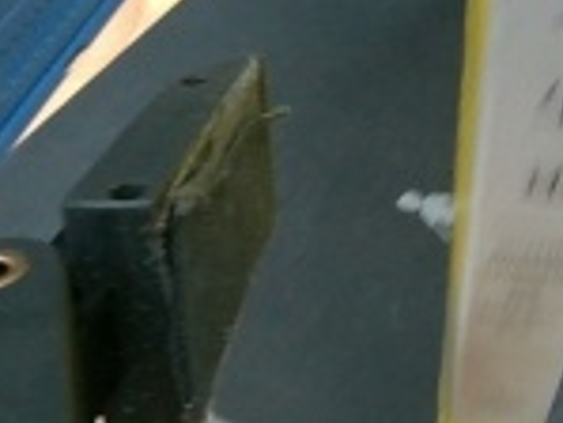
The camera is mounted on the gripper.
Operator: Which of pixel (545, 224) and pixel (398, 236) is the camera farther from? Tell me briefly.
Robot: It's pixel (398, 236).
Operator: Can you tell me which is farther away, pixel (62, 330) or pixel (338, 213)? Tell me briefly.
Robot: I think pixel (338, 213).
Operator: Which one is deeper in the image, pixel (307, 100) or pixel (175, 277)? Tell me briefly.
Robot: Pixel (307, 100), by depth.
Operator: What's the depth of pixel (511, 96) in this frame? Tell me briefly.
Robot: Looks like 2.9 inches.
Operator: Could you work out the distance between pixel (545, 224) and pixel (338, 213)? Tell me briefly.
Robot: I'd say 4.3 inches.
